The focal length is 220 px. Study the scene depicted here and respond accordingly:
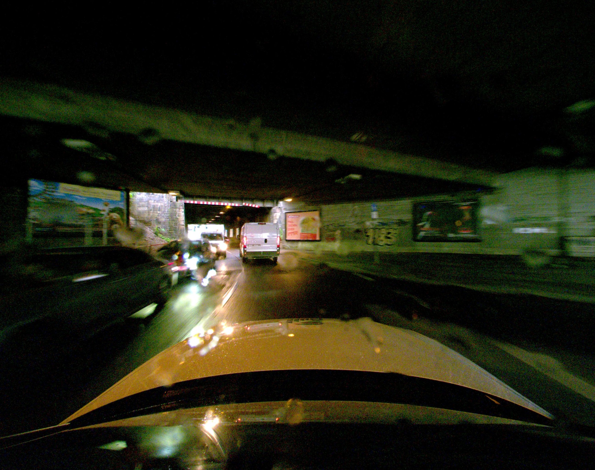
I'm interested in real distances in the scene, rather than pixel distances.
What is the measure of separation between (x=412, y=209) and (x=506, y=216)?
17.0 feet

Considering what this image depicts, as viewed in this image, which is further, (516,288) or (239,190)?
(239,190)

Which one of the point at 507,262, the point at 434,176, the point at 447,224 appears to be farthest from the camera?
the point at 447,224

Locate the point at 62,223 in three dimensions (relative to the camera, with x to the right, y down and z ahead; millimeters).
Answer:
(-12065, -490, 11243)

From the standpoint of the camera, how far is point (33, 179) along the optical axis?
10415 millimetres

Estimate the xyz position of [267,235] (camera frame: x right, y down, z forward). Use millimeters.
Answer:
(-1859, 77, 11965)

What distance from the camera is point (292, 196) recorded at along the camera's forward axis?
17.0 meters

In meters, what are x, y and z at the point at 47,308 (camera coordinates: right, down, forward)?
(-2.91, 0.85, 2.54)

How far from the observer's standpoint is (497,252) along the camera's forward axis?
45.2 feet

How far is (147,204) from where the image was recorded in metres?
19.2

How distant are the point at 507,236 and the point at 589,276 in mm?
8008

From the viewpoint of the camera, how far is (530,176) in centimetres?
1305

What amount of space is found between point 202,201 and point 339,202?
13402 mm

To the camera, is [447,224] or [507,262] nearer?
[507,262]

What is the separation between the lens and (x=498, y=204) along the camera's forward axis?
13.8 m

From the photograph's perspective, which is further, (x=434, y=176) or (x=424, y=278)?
(x=434, y=176)

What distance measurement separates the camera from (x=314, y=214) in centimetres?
2015

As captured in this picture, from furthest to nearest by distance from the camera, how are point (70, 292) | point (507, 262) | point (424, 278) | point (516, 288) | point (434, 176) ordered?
1. point (434, 176)
2. point (507, 262)
3. point (424, 278)
4. point (516, 288)
5. point (70, 292)

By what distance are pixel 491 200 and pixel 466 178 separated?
317 cm

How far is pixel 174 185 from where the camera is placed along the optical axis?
42.2ft

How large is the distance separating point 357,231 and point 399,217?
3.24 metres

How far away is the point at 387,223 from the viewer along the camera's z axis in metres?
17.1

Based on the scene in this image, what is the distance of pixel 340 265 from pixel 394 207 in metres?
8.48
